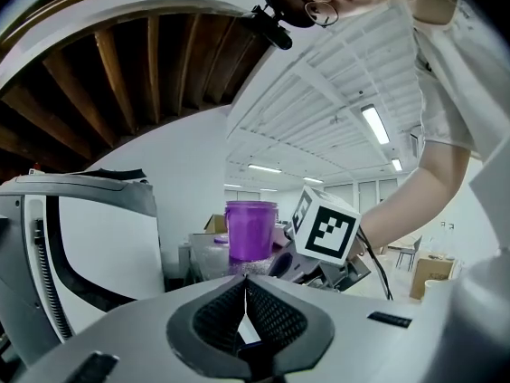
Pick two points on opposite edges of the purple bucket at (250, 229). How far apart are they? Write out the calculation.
Physical span ≈ 13.3 cm
Edges: (228, 231), (273, 231)
Apparent span = 273 - 228 = 45 px
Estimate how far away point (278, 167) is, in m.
4.663
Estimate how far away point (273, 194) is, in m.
6.975
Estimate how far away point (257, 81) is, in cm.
119.1
